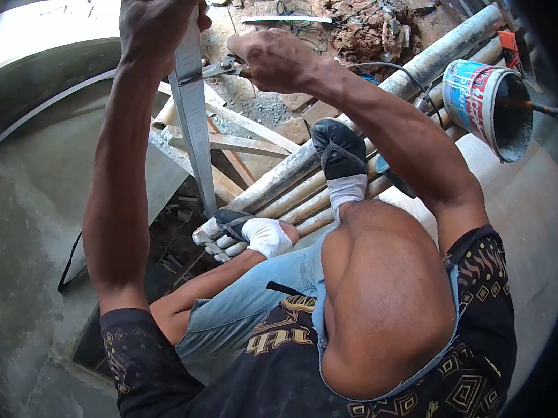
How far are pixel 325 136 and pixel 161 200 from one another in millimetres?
978

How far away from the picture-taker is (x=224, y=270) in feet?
1.513

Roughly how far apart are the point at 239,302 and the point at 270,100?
1.789m

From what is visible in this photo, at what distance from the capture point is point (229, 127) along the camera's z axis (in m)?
1.925

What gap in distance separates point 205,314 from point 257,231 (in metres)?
0.268

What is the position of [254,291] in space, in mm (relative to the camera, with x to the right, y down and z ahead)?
(-46, 163, 399)

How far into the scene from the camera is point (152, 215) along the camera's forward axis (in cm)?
95.1

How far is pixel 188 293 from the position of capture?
1.213ft

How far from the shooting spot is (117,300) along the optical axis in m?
0.167

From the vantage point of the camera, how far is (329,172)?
459mm

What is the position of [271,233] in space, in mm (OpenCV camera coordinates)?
(-19, 65, 555)

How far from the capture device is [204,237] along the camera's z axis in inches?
28.41

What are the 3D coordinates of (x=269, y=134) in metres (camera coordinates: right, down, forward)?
(-0.044, -0.386, 1.058)

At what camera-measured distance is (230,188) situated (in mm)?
683

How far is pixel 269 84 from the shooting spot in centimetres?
24.4

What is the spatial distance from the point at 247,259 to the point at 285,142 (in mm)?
772

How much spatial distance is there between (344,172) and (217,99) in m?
1.751

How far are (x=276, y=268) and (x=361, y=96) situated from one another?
0.360 metres
